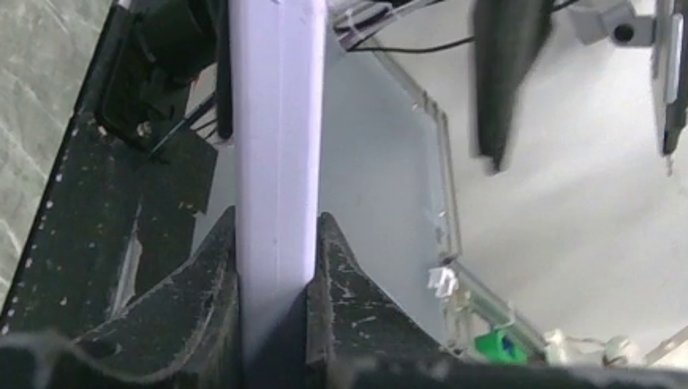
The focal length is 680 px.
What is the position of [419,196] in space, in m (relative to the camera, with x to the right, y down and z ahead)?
(0.097, 0.002, 0.890)

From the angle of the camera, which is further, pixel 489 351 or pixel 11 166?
pixel 489 351

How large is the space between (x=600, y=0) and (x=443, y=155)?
1.019 ft

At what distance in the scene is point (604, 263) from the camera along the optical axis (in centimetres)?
182.9

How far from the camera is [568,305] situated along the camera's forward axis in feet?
6.736

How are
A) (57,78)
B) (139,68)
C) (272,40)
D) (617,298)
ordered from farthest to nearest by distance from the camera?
(617,298) > (139,68) > (57,78) > (272,40)

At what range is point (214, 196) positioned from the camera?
1.767ft

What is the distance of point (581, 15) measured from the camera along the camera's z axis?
0.826 m

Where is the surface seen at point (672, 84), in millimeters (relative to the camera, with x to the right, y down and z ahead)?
(299, -101, 627)

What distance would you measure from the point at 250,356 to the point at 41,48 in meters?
0.409

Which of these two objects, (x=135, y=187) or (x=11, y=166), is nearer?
(x=11, y=166)

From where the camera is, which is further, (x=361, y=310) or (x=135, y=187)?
(x=135, y=187)

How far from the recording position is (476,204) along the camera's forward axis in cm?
155.1

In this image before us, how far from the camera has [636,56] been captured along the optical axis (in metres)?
1.168

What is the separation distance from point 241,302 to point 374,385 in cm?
6.9

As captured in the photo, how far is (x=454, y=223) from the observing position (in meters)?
0.948

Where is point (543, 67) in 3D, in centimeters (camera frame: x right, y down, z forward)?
(34.2, -22.0, 117.7)

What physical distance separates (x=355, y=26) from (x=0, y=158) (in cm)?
53.8

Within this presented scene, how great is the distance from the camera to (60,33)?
0.465m

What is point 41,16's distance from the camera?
0.455m

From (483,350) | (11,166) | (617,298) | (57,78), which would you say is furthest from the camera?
(617,298)

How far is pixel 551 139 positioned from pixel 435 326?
0.696 m

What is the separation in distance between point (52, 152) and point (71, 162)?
0.014 metres
